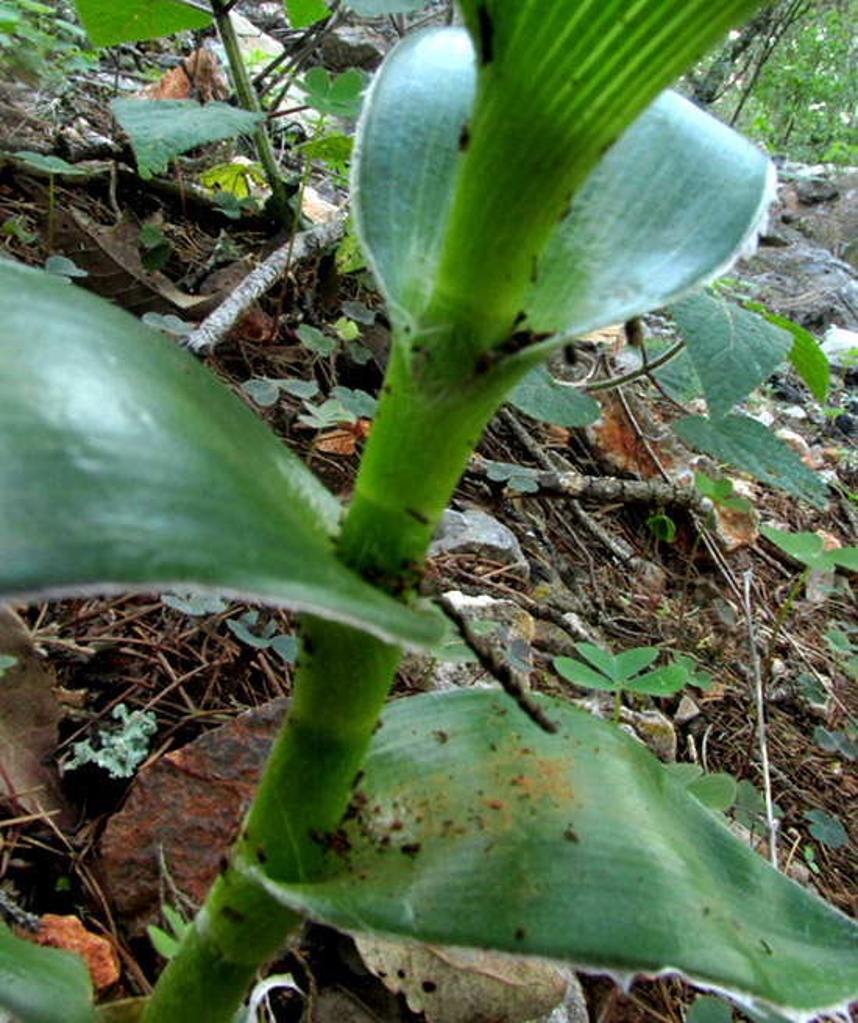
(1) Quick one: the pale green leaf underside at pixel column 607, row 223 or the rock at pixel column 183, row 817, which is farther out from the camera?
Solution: the rock
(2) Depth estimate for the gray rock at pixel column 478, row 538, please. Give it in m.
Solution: approx. 0.544 metres
